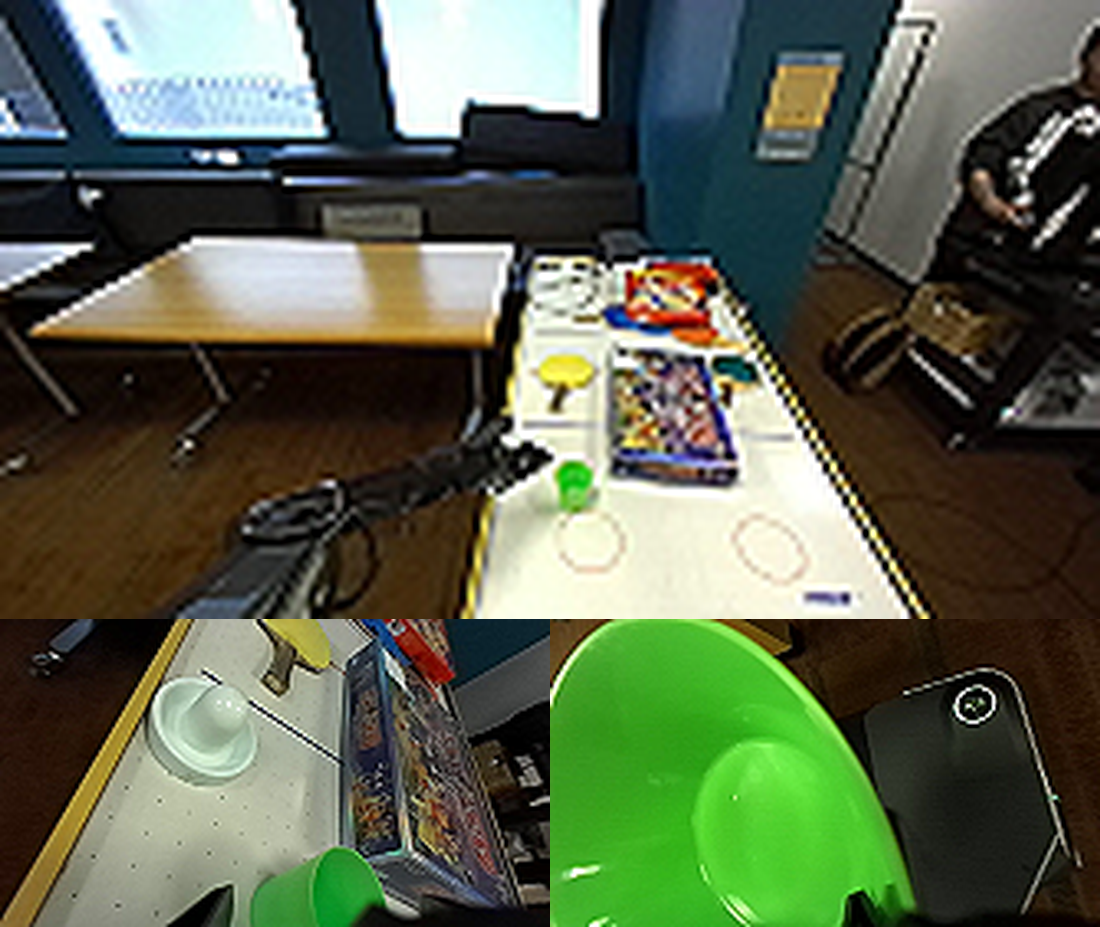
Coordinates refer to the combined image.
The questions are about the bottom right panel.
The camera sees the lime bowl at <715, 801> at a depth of 17.7 cm.
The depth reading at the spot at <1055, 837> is 36.9 cm.
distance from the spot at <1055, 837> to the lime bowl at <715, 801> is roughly 40.8 cm
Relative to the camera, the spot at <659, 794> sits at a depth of 17.0 cm.
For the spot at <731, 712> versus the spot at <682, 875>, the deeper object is the spot at <682, 875>.
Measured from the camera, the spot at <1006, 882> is 39.0 cm away.
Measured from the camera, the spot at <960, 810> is 42.8 cm away.
